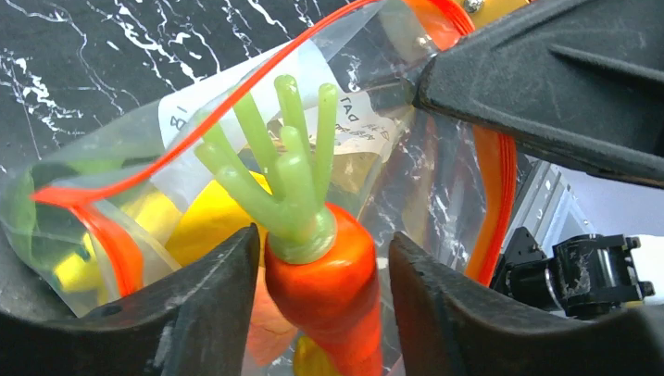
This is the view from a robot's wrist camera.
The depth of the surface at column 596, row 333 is 0.04 meters.
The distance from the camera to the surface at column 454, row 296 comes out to 0.08 meters.
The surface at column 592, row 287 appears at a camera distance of 0.41 meters.
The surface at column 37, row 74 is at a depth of 0.29 meters.
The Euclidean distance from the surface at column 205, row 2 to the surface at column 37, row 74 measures 0.17 meters.
